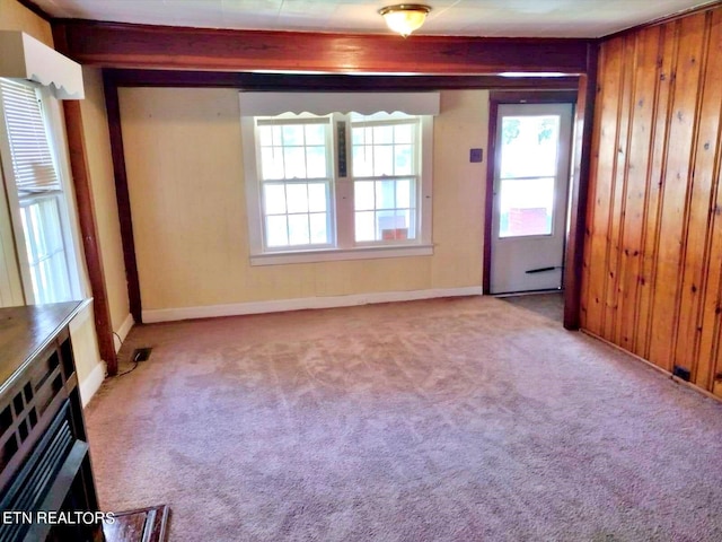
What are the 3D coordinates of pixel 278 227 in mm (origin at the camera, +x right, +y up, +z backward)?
(-779, 408, -4672)

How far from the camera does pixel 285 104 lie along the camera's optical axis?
425 centimetres

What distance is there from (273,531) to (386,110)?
11.6 ft

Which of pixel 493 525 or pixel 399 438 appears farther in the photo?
pixel 399 438

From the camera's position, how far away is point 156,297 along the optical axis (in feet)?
14.9

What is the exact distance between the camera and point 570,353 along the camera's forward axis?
11.8ft

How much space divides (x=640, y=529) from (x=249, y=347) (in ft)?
9.15

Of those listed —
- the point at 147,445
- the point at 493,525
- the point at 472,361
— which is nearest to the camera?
the point at 493,525

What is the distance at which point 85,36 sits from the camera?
9.71 feet

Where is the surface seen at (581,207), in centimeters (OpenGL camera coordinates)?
(173, 50, -390)

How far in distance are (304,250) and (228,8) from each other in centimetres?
238

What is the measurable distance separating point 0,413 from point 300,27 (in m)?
2.71

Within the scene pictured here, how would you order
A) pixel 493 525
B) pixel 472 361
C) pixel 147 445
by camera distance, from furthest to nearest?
pixel 472 361 → pixel 147 445 → pixel 493 525

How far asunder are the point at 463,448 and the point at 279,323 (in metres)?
2.35

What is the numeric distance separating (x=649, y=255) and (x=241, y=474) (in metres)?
2.88

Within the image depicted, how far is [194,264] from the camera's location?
4.55m

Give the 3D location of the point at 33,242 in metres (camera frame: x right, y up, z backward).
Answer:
(-1.68, 0.15, -2.55)

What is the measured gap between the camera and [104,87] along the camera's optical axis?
407 cm

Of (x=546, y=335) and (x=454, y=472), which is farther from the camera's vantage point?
(x=546, y=335)

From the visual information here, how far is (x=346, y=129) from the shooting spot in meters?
4.53

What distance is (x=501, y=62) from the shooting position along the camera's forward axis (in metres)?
3.55

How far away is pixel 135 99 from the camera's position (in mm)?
4172

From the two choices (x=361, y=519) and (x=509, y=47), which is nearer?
(x=361, y=519)
